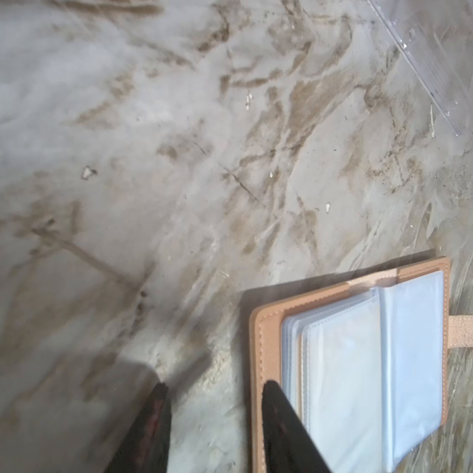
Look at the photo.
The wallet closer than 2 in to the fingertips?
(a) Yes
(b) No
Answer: b
